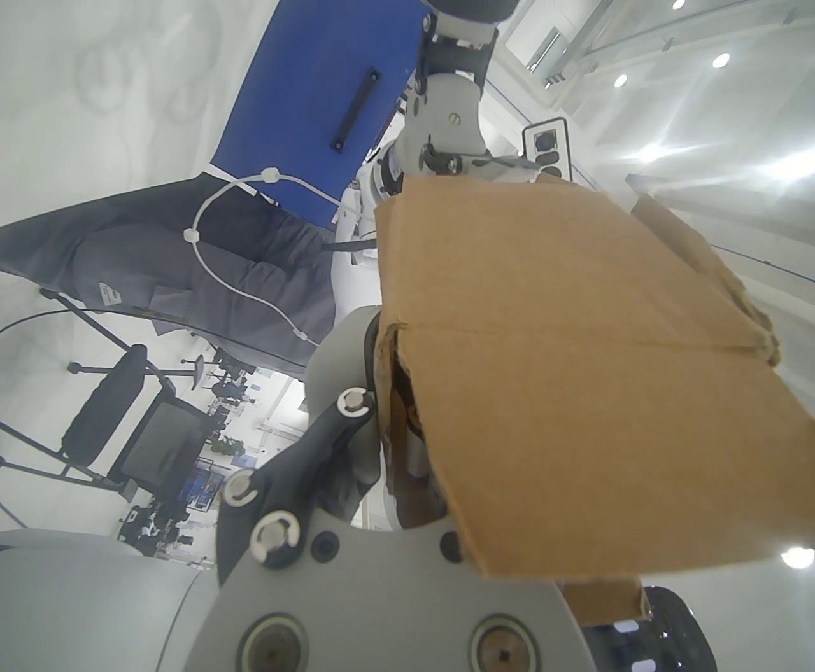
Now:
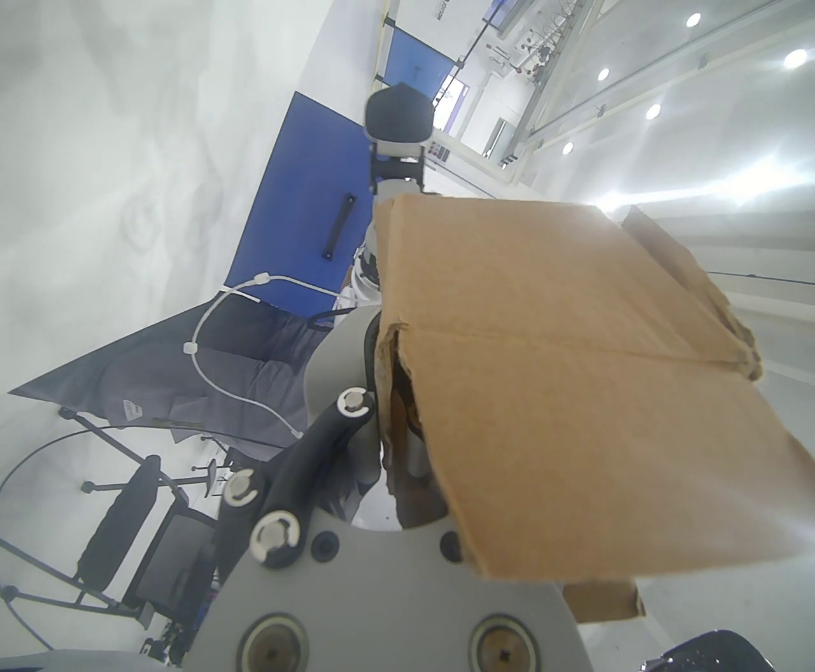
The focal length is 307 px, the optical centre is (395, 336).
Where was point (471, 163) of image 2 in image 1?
[512, 74]
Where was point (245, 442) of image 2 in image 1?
[232, 343]
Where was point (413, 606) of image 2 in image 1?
on the gripper
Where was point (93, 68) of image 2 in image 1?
out of view
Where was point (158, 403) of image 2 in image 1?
[138, 290]
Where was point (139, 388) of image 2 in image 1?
[117, 272]
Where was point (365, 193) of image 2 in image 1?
[396, 74]
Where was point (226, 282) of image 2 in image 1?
[214, 161]
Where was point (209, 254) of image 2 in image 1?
[195, 116]
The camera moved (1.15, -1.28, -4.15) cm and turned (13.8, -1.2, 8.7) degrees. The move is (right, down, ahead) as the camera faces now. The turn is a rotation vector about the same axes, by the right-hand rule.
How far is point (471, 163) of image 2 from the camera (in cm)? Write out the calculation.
Match in image 1: (512, 74)
Lens distortion: too large to triangulate
Depth by eye ≈ 588.8 cm
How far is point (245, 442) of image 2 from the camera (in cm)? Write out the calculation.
Match in image 1: (232, 343)
Lens distortion: small
With the camera's turn undone = (232, 343) rotated by (-13.8, 1.2, -8.7) degrees = (242, 444)
Shift in x = 242 − 245 = -3 px, too small to triangulate
Depth by eye ≈ 68.6 cm
